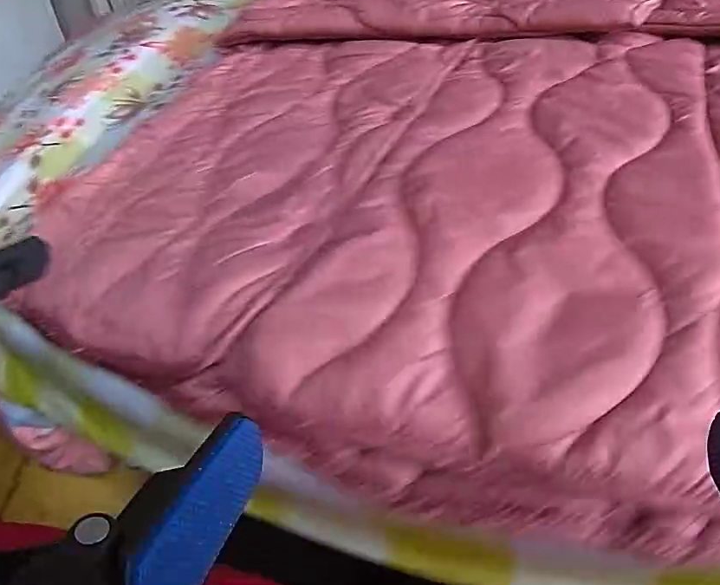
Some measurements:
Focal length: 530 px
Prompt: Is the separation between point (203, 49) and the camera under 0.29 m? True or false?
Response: False

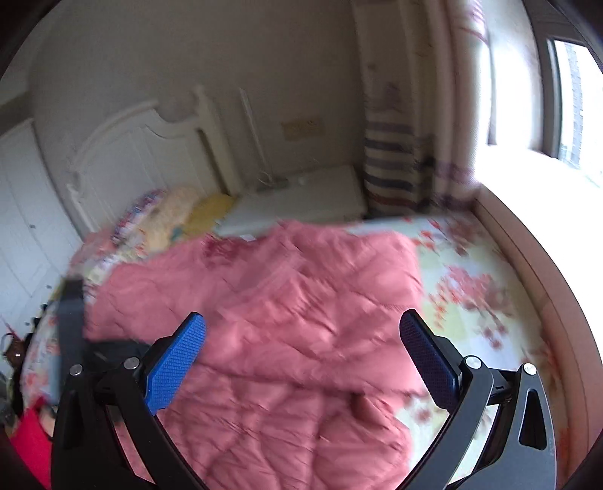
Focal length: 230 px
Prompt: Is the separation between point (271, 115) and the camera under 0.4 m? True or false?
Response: False

